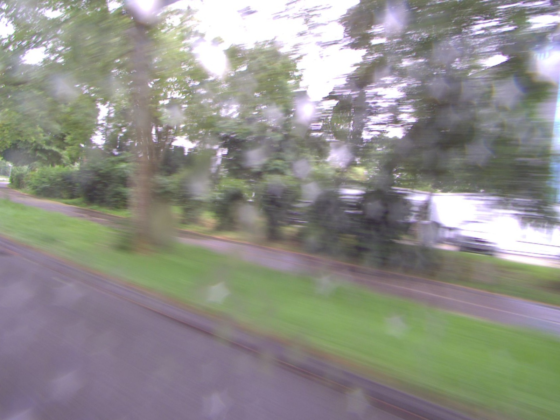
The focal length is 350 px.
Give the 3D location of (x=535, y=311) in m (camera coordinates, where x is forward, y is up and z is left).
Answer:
(7.87, -2.29, -5.98)

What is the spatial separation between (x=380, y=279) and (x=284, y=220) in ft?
19.7

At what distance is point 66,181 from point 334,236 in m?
25.8

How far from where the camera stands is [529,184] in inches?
426

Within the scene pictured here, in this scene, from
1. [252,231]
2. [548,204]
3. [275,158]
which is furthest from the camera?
[275,158]

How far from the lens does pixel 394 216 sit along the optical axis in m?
11.6

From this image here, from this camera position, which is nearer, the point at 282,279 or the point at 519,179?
the point at 282,279

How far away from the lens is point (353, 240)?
1236cm

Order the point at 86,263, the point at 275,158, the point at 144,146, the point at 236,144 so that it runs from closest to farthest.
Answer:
the point at 86,263 < the point at 144,146 < the point at 275,158 < the point at 236,144

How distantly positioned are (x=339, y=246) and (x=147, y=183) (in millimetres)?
7235

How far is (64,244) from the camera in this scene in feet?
27.0

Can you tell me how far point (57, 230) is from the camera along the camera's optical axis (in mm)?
10579

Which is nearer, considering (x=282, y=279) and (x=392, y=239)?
(x=282, y=279)

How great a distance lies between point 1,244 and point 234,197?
366 inches

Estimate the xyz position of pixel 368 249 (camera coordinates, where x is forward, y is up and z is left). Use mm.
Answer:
(11910, -1314, -3068)

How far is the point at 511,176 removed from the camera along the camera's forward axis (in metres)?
11.7

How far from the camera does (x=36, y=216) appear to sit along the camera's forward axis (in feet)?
44.0

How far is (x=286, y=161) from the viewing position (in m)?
28.3

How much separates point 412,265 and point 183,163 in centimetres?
2183

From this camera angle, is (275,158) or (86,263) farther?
(275,158)

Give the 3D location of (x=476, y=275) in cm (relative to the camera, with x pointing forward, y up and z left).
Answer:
(1095, -203, -634)

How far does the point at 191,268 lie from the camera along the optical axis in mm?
6847

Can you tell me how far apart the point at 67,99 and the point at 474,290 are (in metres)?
22.2
